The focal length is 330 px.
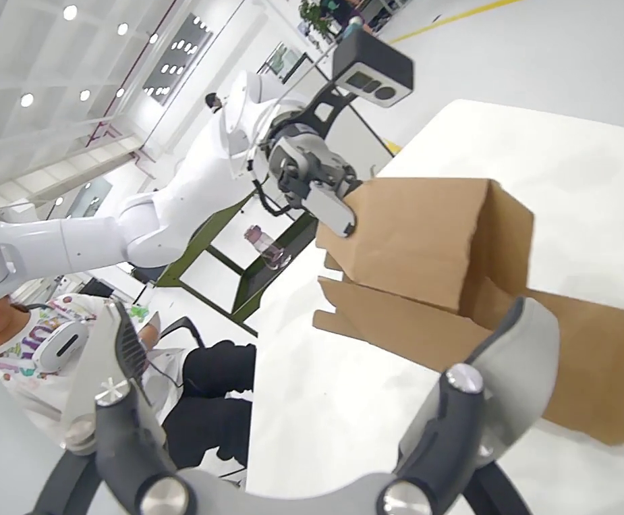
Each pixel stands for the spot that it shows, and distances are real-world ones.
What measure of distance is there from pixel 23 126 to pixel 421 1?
639.0 cm

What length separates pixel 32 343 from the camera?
803 millimetres

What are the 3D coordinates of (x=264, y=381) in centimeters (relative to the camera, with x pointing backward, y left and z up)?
(-54.7, 8.9, -21.7)

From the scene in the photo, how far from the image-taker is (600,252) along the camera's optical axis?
0.255 m

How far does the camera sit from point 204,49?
20.167 ft

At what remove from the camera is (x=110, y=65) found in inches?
233.54

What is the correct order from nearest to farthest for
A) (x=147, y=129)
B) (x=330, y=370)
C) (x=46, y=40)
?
(x=330, y=370) → (x=46, y=40) → (x=147, y=129)

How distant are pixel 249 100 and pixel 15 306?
3.103 ft

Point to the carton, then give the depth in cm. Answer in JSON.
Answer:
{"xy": [417, 244], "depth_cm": 20.9}

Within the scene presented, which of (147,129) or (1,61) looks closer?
(1,61)

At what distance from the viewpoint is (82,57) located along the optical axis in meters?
5.324

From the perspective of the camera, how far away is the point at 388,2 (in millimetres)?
4254

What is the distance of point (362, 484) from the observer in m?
0.059

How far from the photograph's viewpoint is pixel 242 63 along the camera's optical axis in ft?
20.097

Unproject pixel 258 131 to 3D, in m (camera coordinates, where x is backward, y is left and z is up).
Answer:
(-0.353, 0.060, 0.136)

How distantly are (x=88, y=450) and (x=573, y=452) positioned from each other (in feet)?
0.873

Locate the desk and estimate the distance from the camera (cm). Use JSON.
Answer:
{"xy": [619, 197], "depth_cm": 26.9}

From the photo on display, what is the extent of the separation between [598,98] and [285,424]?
4.697 feet

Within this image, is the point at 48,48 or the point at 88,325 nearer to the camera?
the point at 88,325
